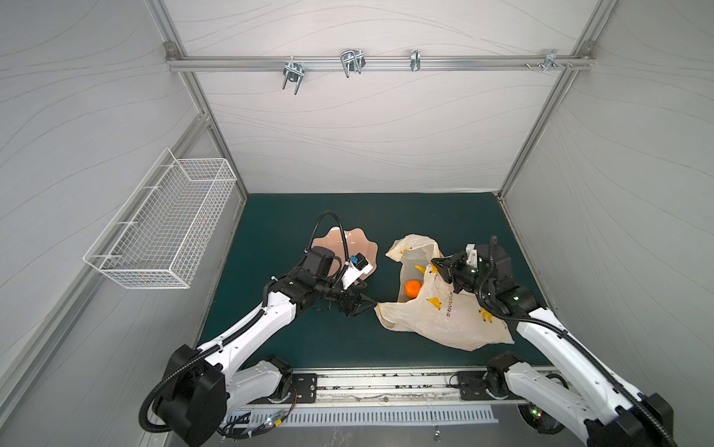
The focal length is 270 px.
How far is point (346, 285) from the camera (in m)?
0.693
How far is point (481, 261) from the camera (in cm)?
60.3
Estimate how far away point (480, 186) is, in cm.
126.1
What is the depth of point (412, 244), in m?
0.846
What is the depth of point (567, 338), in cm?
48.4
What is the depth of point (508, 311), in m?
0.558
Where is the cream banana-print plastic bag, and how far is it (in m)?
(430, 305), 0.733 m
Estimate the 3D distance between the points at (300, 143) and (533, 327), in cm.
94.2
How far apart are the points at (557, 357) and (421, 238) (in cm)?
44.2
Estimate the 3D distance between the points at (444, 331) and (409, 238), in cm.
28.4
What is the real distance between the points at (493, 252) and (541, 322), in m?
0.160
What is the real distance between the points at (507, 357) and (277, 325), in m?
0.571
